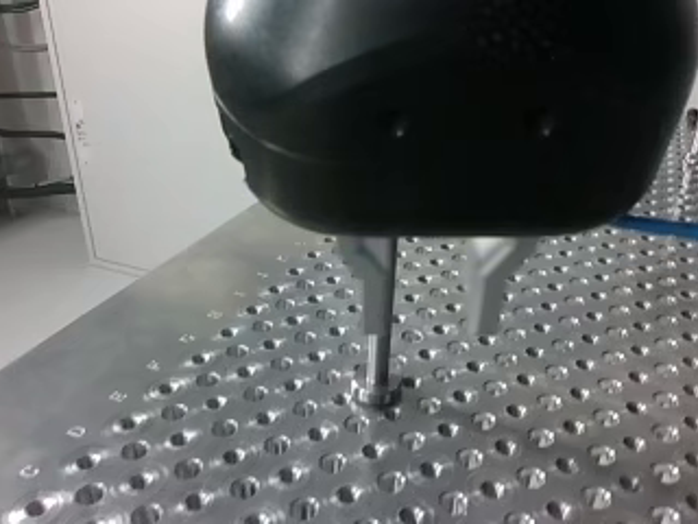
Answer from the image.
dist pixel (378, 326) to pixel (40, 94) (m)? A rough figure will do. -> 1.86 metres
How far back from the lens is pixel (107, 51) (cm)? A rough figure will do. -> 144 centimetres
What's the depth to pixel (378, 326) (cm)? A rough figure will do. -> 23 centimetres
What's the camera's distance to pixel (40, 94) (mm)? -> 1829 millimetres
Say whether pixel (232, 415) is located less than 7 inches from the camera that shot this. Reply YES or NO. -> NO
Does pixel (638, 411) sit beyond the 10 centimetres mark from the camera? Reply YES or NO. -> YES
